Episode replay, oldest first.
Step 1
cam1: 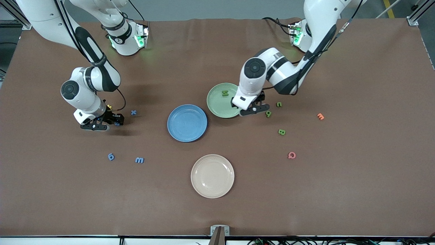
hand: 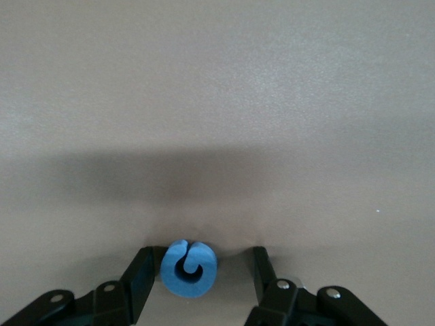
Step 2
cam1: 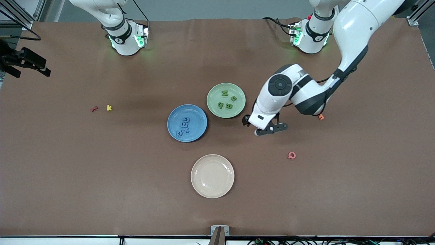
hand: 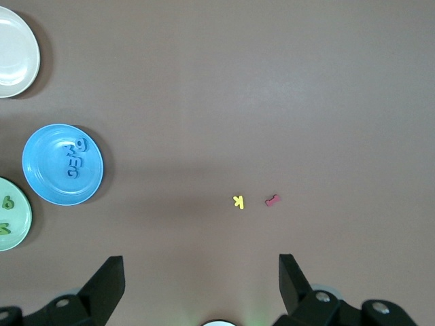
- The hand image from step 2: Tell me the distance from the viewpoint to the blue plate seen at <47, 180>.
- about 64.3 cm
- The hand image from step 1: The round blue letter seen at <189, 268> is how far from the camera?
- about 14.4 cm
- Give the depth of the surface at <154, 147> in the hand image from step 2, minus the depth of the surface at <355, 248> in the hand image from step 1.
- 48.5 cm
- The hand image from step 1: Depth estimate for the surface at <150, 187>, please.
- about 14.5 cm
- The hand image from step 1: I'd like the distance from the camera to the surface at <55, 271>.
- about 15.2 cm
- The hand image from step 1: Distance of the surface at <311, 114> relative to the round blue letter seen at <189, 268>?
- about 10.6 cm
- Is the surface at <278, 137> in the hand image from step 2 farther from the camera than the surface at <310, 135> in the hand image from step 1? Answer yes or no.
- yes
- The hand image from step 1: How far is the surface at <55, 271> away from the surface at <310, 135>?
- about 16.5 cm
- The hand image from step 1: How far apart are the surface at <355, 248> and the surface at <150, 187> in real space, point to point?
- about 12.0 cm
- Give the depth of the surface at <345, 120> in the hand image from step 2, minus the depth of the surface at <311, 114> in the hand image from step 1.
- 46.3 cm
